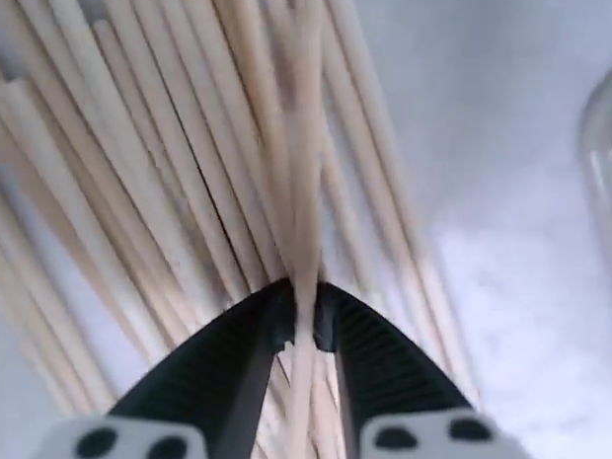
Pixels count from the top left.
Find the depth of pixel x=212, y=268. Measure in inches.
Approximately 5.6 in.
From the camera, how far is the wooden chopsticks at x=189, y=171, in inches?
Approximately 5.1 in.
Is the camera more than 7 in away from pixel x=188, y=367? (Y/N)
N.
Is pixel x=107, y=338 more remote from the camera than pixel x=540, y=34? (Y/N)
Y.
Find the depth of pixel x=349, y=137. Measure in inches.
Approximately 5.1 in.
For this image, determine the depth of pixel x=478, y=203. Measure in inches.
Approximately 5.6 in.
